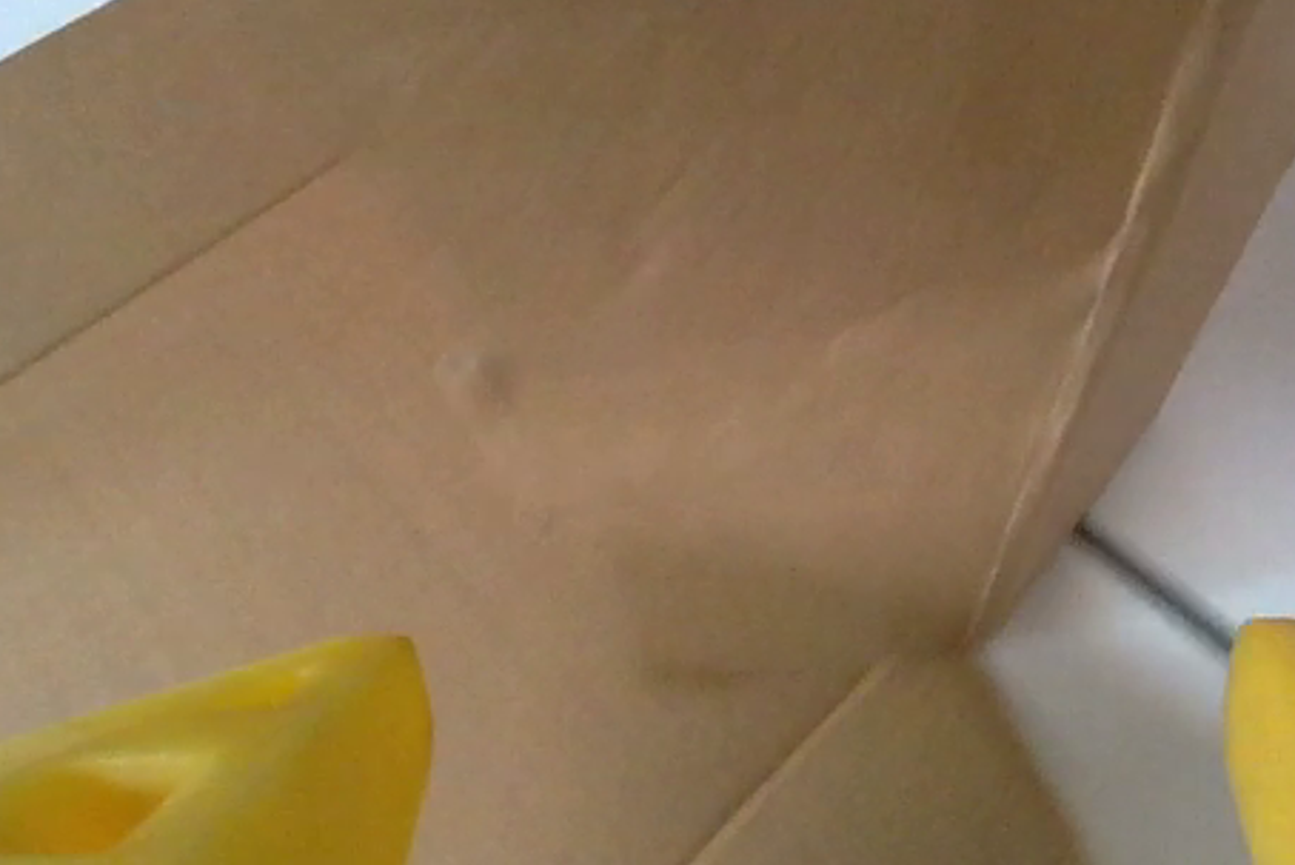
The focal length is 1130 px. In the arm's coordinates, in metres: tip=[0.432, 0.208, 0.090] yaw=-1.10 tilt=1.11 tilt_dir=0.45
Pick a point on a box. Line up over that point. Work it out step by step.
Box: pixel (945, 32)
Spot straight below the gripper: (804, 859)
Gap right in the picture ≈ 0.006 m
Gap up in the picture ≈ 0.020 m
Picture right, in the arm's axes = (cos(yaw), sin(yaw)) = (cos(-1.10), sin(-1.10)) = (0.454, -0.891)
Picture up, in the arm's axes = (-sin(yaw), cos(yaw)) = (0.891, 0.454)
Move = gap right × picture right + gap up × picture up = 0.006 × (0.454, -0.891) + 0.020 × (0.891, 0.454) = (0.021, 0.004) m
Goal = tip + move = (0.432, 0.208) + (0.021, 0.004) = (0.453, 0.212) m
Distance to move = √(0.021² + 0.004²) = 0.021 m
Lined up before the move (within 0.02 m)? 0.021 ≥ 0.02, so no
